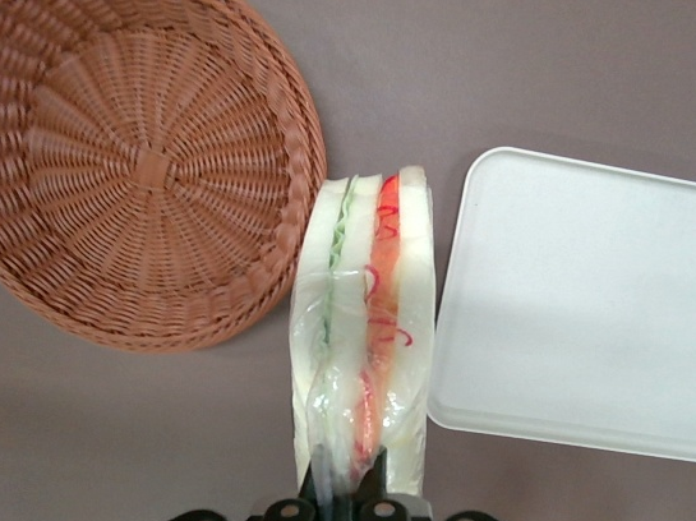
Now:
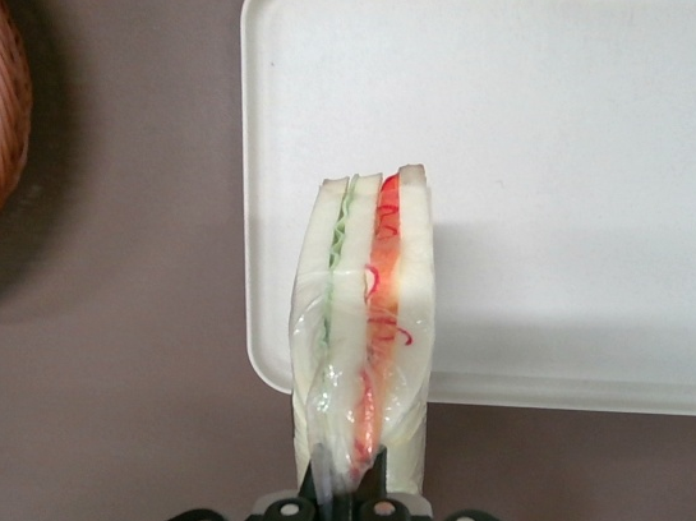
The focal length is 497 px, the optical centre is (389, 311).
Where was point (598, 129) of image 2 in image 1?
[680, 276]
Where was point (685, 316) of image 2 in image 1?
out of view
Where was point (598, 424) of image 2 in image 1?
[644, 463]
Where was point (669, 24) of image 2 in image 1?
out of view
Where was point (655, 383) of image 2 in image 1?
[686, 440]
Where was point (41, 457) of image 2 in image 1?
[240, 455]
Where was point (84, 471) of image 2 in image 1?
[272, 468]
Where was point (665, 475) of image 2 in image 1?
[681, 499]
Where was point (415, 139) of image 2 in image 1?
[563, 267]
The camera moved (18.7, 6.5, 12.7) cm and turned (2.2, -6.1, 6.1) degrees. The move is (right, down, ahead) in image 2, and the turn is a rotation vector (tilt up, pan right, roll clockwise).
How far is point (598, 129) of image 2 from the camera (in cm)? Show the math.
Same point in image 1: (680, 276)
Lens distortion: small
Without the rotation = (680, 276) rotated by (-2.2, 6.1, -6.1) degrees = (750, 258)
Shift in x = 750 − 598 = 152 px
Pixels from centre = 750 − 389 = 361 px
Depth = (focal length × move right − pixels from centre × move ahead) ÷ shift = (497 × 18.7 − 361 × 12.7) ÷ 152 = (9293.9 − 4584.7) ÷ 152 = 4709.2 ÷ 152 = 31.0 cm
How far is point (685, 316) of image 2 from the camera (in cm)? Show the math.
Same point in image 1: out of view, so can't triangulate
Depth ≈ 32.6 cm
